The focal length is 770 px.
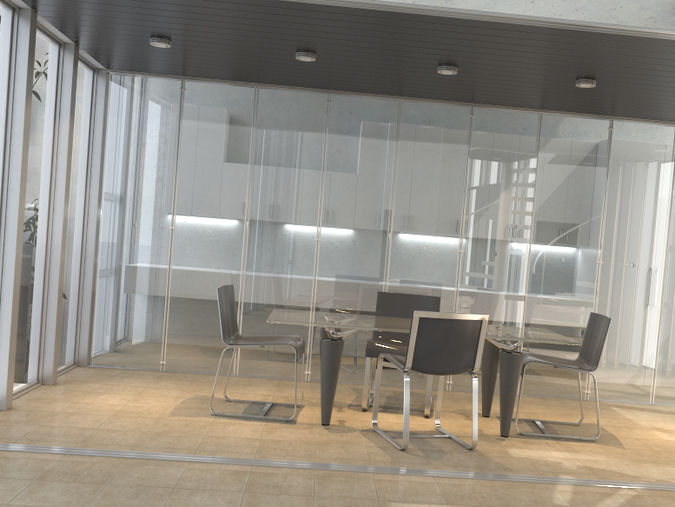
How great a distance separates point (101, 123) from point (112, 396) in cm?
256

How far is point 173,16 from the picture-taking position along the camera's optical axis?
508 centimetres

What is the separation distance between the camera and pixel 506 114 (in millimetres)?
7186

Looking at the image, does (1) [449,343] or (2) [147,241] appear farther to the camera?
(2) [147,241]

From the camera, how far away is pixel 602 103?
663 centimetres

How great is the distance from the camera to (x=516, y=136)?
7203mm

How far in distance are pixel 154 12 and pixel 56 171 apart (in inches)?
70.1

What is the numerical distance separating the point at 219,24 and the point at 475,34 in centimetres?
169

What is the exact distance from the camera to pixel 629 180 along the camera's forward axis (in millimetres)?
7215

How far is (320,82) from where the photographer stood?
6.77 m

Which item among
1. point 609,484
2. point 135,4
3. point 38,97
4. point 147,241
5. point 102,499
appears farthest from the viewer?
point 147,241

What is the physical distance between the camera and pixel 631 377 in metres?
7.27

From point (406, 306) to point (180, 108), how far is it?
2727 millimetres

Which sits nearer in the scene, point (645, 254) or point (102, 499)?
point (102, 499)

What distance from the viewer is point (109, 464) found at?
4265mm

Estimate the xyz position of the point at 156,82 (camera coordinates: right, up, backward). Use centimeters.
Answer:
(-164, 155, -710)

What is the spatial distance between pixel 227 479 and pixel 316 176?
357 centimetres

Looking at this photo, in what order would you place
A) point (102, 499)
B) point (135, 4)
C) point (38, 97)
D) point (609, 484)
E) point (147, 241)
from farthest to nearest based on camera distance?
point (147, 241) → point (38, 97) → point (135, 4) → point (609, 484) → point (102, 499)

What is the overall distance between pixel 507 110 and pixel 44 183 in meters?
4.09

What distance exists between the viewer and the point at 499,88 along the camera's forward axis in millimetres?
6378

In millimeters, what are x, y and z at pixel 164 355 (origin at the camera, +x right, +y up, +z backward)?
(-1585, -934, -7121)

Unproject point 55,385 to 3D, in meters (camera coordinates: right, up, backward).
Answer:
(-2.25, -1.05, -6.21)

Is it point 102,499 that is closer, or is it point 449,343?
point 102,499
